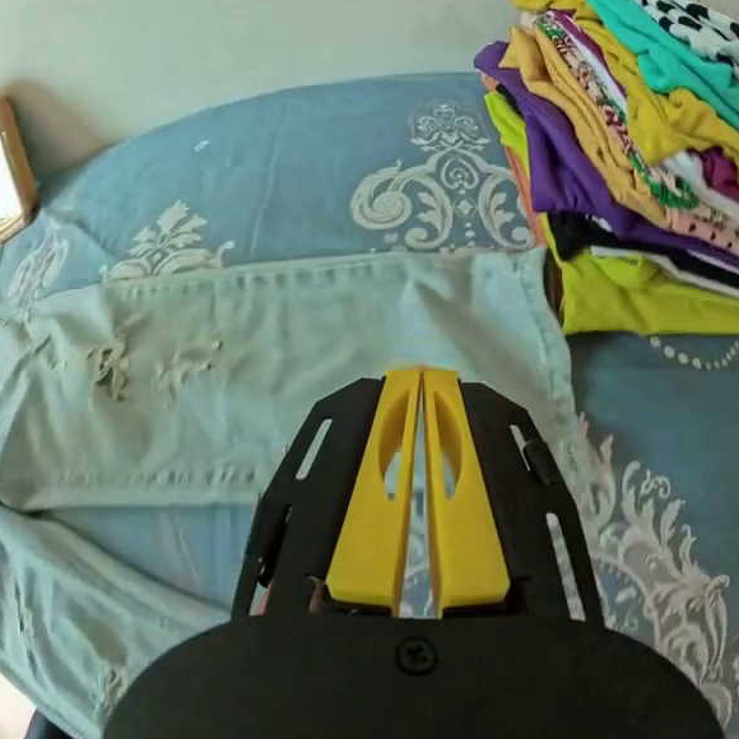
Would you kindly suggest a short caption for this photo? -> Gripper above ripped jeans beside folded clothes
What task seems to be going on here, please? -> Folding laundry, it seems
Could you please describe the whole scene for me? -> A black gripper with yellow fingers is held over a blue surface covered in ornate white patterns. A pair of light-coloured, distressed jeans is spread out beneath it, and a stack of colourful folded fabric sits at the upper right. Part of a light-brown-edged object is visible at the left edge.
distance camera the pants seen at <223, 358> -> It's 34.1 centimeters away.
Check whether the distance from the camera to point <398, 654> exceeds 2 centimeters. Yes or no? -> Yes
